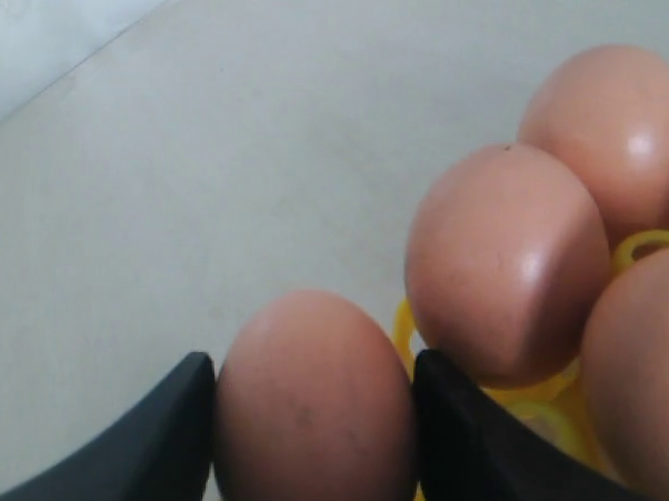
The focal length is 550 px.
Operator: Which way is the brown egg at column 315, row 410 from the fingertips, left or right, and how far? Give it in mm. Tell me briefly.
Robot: Around 1 mm to the left.
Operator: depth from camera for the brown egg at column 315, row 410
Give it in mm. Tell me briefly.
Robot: Maybe 93 mm.
